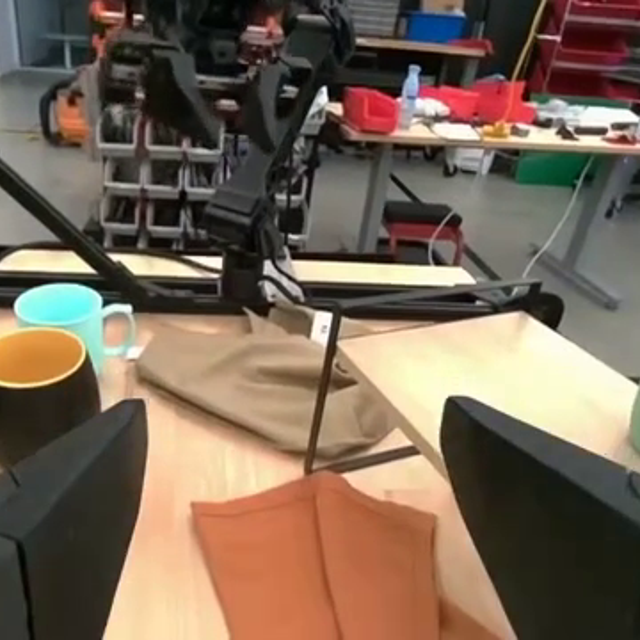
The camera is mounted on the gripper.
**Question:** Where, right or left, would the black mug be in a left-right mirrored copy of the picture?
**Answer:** right

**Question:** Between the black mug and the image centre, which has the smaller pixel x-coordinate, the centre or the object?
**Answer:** the object

